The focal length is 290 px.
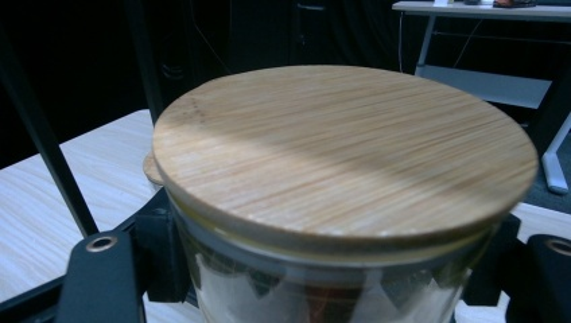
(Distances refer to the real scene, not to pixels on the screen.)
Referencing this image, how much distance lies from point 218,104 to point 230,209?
0.128ft

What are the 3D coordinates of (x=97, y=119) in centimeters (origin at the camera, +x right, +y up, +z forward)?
(-82.8, 18.6, 128.5)

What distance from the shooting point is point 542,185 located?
1.378m

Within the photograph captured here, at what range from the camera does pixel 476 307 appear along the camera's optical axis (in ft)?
0.772

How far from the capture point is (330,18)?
1766 millimetres

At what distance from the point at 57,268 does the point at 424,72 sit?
6.093 feet

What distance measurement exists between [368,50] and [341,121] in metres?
1.978

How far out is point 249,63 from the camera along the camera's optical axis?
1653 mm

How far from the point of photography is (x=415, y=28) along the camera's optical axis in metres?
1.676

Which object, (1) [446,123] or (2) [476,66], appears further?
(2) [476,66]

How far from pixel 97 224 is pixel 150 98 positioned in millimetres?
154

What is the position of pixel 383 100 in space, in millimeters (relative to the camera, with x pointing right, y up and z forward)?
(26, 16, 78)

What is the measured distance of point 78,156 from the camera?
1.406 ft

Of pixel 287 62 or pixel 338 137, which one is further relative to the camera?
pixel 287 62

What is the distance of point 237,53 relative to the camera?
167.0cm

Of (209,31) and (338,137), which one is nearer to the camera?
(338,137)

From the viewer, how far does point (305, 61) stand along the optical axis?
1702mm
